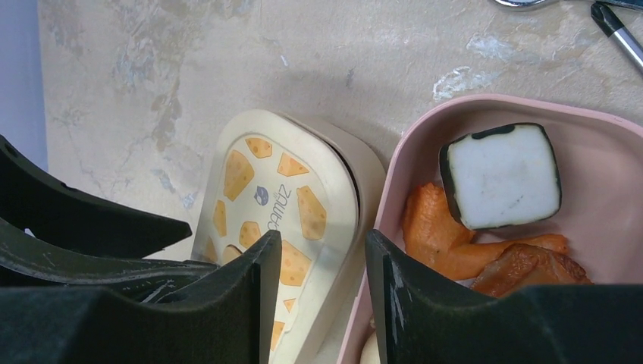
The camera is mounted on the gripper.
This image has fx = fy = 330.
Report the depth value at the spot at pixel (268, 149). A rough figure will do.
about 0.17 metres
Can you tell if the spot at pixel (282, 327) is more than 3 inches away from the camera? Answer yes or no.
yes
